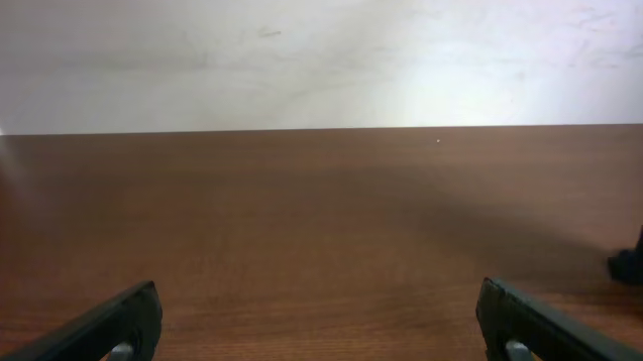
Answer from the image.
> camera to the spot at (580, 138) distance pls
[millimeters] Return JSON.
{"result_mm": 599}
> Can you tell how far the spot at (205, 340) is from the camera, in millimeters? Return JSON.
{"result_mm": 260}
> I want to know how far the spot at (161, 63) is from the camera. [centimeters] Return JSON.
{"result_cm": 55.5}
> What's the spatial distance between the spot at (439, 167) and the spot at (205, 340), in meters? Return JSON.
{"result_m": 0.394}
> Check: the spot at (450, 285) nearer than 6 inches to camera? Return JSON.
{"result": false}
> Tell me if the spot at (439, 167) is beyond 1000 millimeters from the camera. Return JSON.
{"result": false}
